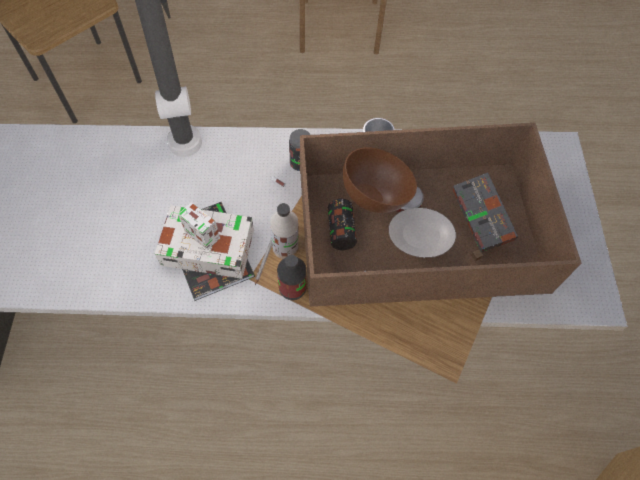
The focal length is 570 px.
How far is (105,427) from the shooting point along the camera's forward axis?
2.023m

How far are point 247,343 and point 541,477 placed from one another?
1.132 m

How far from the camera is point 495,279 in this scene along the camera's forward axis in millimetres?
1339

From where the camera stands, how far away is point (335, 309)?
140.6 cm

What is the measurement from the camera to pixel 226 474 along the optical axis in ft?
6.440

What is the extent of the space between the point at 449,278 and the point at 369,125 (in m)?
0.524

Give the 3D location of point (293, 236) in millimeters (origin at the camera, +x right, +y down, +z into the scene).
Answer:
(-65, -8, 1379)

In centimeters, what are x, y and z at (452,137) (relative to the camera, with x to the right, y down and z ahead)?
(34.2, -26.5, 149.5)

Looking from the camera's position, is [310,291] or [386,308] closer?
[310,291]

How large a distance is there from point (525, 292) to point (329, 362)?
938 mm

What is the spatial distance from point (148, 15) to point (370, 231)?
2.476 ft

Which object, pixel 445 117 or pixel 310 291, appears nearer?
pixel 310 291

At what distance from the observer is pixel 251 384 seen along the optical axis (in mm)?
2115

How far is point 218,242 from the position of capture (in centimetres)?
139.2

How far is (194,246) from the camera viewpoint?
1.385 m

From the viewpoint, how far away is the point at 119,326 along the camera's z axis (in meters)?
2.207

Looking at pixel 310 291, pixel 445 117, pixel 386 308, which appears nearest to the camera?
pixel 310 291
